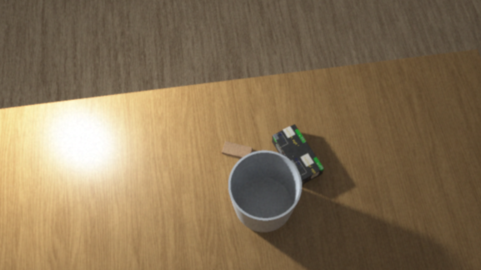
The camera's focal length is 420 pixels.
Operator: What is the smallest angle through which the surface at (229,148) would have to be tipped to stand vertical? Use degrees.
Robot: 89
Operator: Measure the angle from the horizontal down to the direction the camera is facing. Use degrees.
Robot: 65
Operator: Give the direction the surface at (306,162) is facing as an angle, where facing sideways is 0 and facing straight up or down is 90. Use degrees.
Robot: 90
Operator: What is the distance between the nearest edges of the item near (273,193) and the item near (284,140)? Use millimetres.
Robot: 19
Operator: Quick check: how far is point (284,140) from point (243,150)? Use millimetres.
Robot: 77
